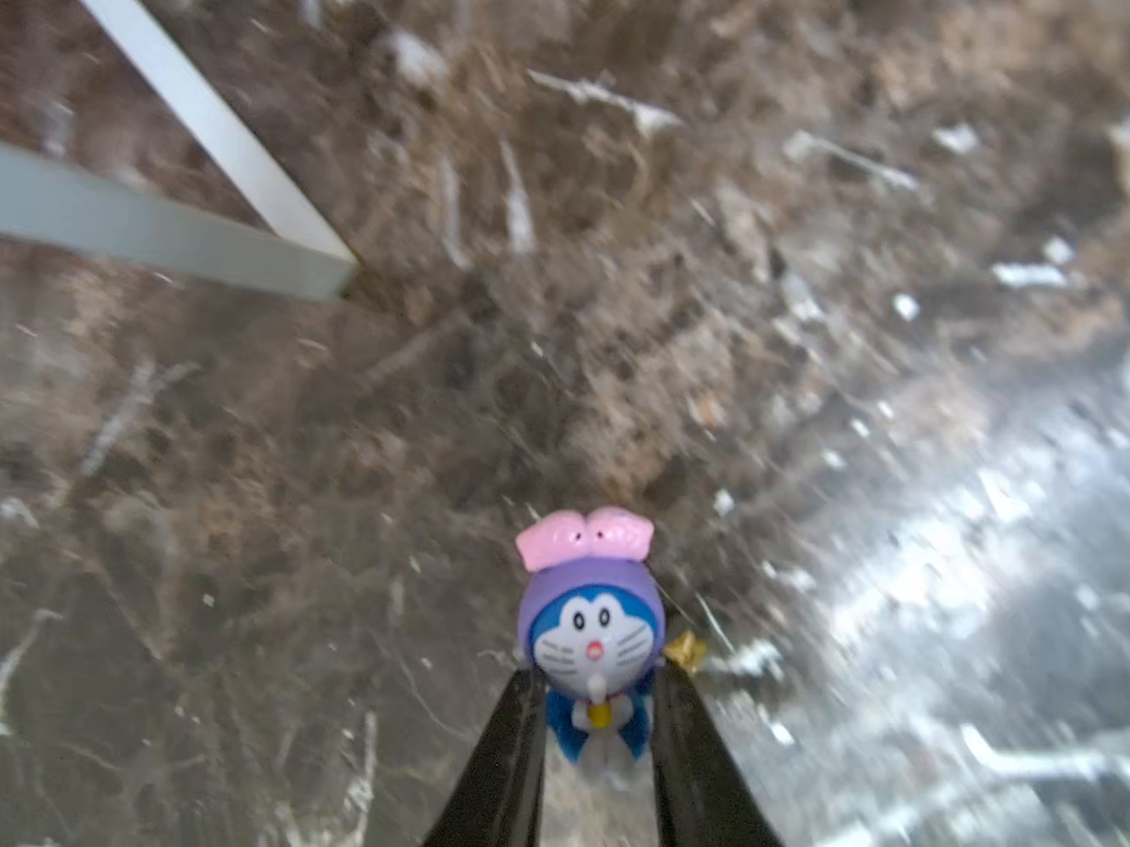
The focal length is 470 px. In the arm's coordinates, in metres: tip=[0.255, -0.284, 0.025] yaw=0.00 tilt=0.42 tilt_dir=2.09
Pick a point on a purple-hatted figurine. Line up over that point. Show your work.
Purple-hatted figurine: pixel (591, 613)
Spot straight below the gripper: (598, 690)
Error right in the image ≈ 0.000 m
Error up in the image ≈ 0.019 m
Image right, in the arm's axes = (cos(yaw), sin(yaw)) = (cos(0.00), sin(0.00)) = (1.000, 0.000)
Image up, in the arm's axes = (-sin(yaw), cos(yaw)) = (0.000, 1.000)
Move = error right × image right + error up × image up = 0.000 × (1.000, 0.000) + 0.019 × (0.000, 1.000) = (0.000, 0.019) m
New position = tip + move = (0.255, -0.284) + (0.000, 0.019) = (0.255, -0.265) m
Distance to move = √(0.000² + 0.019²) = 0.019 m
Lined up already (within 0.02 m)? 0.019 < 0.02, so yes
